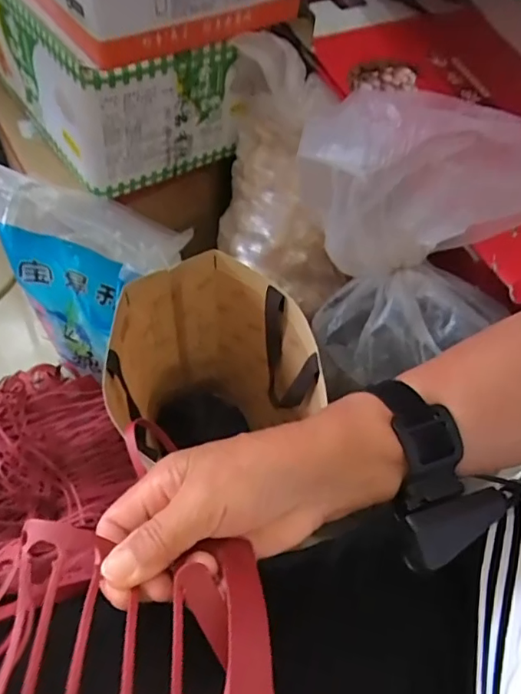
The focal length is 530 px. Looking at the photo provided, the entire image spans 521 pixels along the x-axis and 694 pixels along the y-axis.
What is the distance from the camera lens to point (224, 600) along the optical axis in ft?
0.872

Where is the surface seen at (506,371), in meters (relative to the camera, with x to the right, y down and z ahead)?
(0.144, 0.015, 0.317)

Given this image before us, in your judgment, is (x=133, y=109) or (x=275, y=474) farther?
(x=133, y=109)

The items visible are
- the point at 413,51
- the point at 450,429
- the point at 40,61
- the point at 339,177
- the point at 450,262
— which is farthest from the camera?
the point at 413,51

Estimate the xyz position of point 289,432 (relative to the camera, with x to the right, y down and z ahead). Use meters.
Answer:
(0.016, 0.047, 0.292)

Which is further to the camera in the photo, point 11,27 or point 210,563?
point 11,27

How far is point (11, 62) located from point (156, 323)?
491 mm

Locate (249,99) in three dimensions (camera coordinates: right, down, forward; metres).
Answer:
(-0.015, -0.345, 0.749)

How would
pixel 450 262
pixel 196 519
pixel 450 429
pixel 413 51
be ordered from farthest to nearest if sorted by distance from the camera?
pixel 413 51 > pixel 450 262 > pixel 450 429 > pixel 196 519

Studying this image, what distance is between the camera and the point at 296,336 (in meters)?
0.603

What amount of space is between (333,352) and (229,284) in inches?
5.94

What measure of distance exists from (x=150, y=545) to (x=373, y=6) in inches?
33.29

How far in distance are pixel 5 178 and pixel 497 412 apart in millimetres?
653

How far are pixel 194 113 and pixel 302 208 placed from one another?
209 mm

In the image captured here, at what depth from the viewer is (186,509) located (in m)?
0.268

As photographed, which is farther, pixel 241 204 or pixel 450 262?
pixel 241 204

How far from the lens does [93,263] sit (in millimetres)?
758

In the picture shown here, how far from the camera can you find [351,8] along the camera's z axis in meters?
0.772

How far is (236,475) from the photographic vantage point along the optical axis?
0.274 metres

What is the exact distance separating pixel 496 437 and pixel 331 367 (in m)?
0.329

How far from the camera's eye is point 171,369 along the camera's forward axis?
773 millimetres

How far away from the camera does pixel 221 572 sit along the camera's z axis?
274 mm

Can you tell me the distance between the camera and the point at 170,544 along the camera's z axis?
26.8cm
